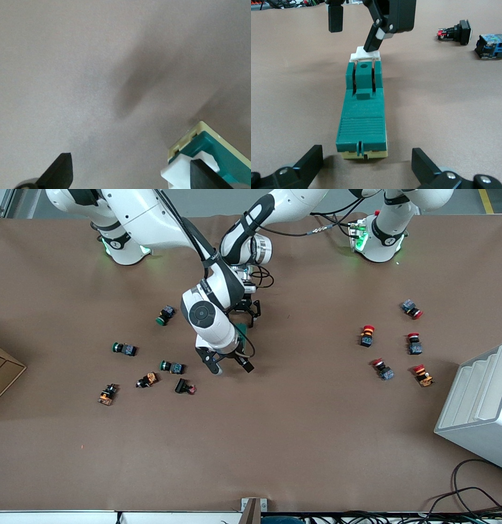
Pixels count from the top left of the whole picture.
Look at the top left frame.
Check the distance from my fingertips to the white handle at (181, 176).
From the fingertips, the distance to the white handle at (181, 176) comes to 1.6 inches.

